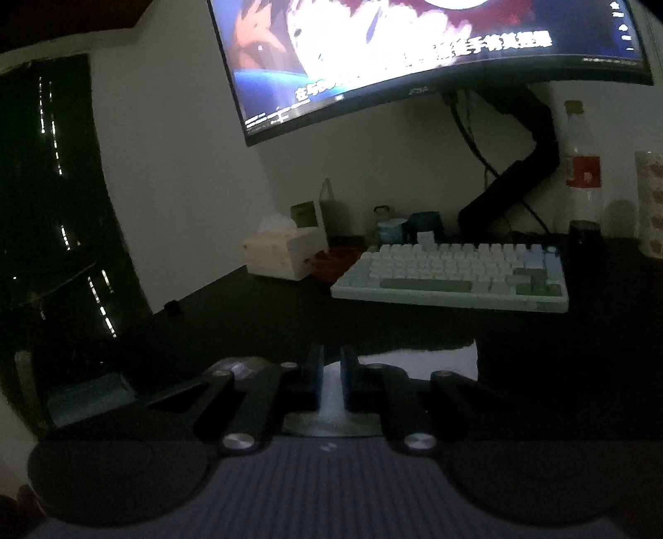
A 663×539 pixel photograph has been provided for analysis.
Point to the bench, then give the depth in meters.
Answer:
(248,328), 0.405 meters

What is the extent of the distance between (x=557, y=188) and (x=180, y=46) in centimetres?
108.4

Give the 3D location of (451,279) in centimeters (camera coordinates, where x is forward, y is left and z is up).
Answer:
(35.7, -15.2, -0.7)

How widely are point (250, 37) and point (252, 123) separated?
0.150 meters

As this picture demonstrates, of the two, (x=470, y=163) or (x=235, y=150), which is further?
(x=235, y=150)

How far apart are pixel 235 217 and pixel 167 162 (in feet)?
1.057

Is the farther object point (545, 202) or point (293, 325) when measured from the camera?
point (545, 202)

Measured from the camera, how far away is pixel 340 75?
34.1cm

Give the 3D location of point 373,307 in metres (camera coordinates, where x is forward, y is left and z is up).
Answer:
(0.386, -0.060, -0.043)

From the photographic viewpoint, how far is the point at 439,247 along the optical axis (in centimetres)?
44.0

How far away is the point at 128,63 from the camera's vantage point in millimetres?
786

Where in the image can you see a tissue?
(414,363)

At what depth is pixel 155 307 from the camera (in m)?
1.160

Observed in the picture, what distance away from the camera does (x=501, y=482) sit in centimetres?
3.8

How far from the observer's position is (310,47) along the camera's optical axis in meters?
0.339

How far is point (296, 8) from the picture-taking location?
0.314 m

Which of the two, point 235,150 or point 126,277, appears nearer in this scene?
point 235,150

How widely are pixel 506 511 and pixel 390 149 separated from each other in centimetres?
64.9

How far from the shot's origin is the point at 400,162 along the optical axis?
60.2cm
